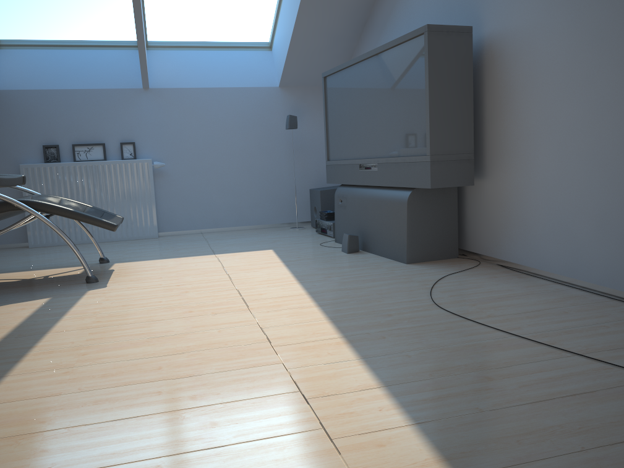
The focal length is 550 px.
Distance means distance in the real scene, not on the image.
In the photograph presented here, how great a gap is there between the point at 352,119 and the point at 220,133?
1.95 meters

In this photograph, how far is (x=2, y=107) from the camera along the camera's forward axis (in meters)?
5.18

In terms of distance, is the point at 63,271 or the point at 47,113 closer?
the point at 63,271

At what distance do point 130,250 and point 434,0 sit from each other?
316cm

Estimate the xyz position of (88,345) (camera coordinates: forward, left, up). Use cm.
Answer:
(219, 89, -45)

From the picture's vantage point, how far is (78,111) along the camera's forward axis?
5.36m

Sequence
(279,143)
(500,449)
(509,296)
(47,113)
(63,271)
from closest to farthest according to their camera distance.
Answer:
(500,449) → (509,296) → (63,271) → (47,113) → (279,143)

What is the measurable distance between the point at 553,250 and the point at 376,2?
2989 mm

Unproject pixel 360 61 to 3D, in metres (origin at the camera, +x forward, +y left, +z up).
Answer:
(4.05, -0.36, 1.28)

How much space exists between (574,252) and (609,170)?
1.51 feet

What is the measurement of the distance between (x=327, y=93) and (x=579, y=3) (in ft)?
7.89

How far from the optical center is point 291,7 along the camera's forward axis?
16.6ft

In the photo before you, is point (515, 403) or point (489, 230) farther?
point (489, 230)

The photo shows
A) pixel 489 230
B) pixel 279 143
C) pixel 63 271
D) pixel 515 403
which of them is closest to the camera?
pixel 515 403

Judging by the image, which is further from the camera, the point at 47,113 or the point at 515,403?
the point at 47,113

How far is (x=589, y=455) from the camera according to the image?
1232mm

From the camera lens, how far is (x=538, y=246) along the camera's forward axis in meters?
3.00

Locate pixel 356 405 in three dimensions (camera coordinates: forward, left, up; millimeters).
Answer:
(1537, -125, -482)

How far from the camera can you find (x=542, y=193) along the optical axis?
116 inches

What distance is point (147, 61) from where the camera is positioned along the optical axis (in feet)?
18.5

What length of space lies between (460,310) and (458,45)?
1.69m

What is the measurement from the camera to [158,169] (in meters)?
5.61

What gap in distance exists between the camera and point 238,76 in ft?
19.0
